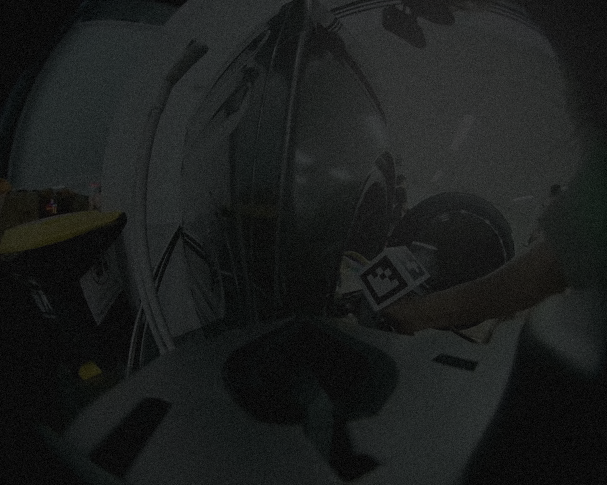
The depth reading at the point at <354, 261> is 43.7 cm.
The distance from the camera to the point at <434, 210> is 36.1 cm.
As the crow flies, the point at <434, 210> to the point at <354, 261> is 32.0 cm.
